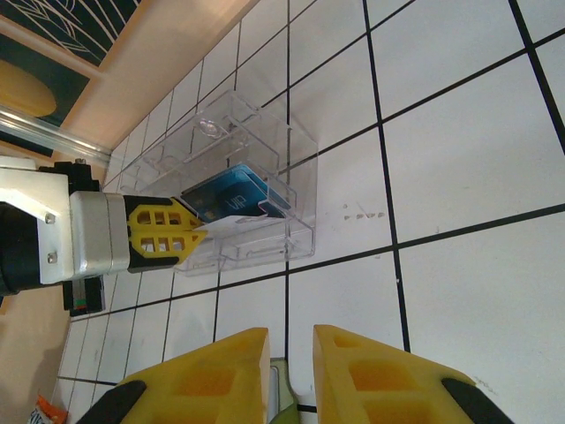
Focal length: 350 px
### Can you measure the surface at column 52, row 179 to the surface at column 272, row 216? Reply in plain English.
The direct distance between the surface at column 52, row 179 and the surface at column 272, row 216 works out to 0.151m.

### What's the camera's distance to the surface at column 562, row 120? Reply in plain English.
The photo places the surface at column 562, row 120 at a depth of 0.180m.

### How far does the camera sit from the surface at column 292, row 35? Reply in plain English.
The distance between the lens and the surface at column 292, row 35 is 0.396m.

### What depth does the camera see the surface at column 286, row 257 at? Reply in plain English.
The z-distance from the camera to the surface at column 286, row 257 is 0.298m.

